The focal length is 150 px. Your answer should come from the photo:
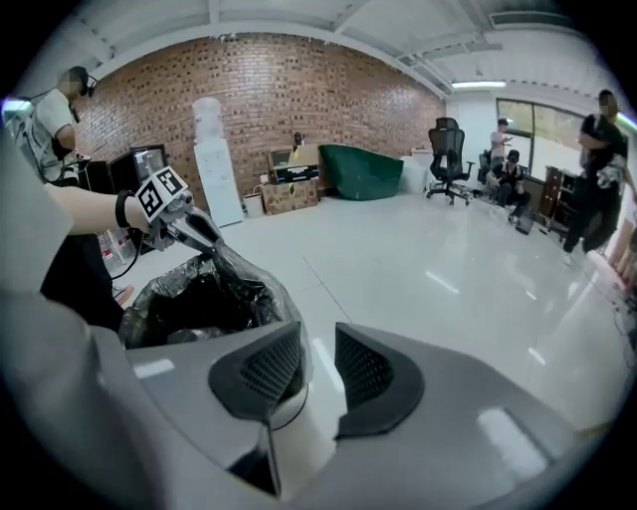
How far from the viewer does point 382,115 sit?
1.90 m

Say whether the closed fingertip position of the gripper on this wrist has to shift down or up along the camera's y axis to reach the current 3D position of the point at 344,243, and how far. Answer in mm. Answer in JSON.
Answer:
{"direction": "up", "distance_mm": 90}

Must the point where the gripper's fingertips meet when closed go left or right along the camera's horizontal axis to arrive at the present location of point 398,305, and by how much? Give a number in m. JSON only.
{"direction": "right", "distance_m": 0.301}

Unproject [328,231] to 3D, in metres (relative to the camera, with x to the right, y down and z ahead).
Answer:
(0.076, -0.131, 1.091)

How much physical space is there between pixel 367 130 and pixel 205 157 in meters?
2.27

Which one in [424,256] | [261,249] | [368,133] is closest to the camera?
[424,256]

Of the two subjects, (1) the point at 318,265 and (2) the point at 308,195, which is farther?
(2) the point at 308,195

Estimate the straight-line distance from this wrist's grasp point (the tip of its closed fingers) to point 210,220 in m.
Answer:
0.33

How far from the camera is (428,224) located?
1082 mm

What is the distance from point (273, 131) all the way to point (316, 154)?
0.64 m

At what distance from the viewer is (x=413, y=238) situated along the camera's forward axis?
2.964 ft

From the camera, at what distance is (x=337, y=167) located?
1.63m

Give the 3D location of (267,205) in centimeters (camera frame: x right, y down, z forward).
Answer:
(-54.3, -46.4, 151.5)

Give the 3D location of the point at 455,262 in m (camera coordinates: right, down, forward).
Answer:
(0.747, 0.071, 0.651)

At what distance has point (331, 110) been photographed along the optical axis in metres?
1.61

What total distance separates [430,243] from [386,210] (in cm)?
69.4

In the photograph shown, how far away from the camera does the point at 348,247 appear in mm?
875

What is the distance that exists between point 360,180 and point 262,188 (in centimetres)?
112.4

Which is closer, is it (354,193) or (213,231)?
(213,231)

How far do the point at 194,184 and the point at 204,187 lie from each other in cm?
48.3

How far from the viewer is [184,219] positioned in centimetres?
23.3

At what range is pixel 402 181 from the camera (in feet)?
6.88

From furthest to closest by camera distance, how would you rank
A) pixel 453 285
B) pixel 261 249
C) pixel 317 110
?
pixel 317 110
pixel 261 249
pixel 453 285

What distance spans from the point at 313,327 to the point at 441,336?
16.67 inches

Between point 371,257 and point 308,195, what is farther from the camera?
point 308,195

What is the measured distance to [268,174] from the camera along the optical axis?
1.72 meters

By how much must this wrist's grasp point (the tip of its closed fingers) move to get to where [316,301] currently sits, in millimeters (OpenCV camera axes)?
(-2, 144, 447)
